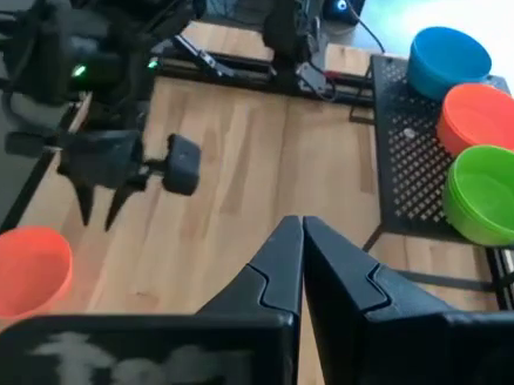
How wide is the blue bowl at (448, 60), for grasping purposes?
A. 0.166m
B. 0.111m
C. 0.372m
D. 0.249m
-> B
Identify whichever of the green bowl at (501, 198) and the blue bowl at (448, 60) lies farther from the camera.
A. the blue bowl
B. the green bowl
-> A
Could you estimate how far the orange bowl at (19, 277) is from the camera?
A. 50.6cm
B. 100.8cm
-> A
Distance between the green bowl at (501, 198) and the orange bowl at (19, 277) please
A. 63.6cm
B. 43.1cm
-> A
